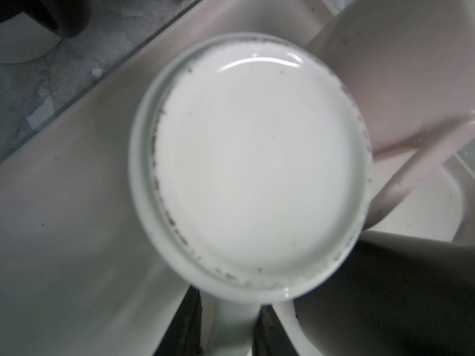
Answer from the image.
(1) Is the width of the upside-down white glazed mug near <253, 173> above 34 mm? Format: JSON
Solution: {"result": true}
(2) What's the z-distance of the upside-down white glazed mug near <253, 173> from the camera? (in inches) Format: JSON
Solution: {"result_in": 2.3}
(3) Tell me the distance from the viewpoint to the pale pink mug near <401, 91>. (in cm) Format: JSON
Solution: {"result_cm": 7.5}
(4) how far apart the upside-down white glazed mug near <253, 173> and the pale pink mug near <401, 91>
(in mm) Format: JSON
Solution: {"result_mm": 63}
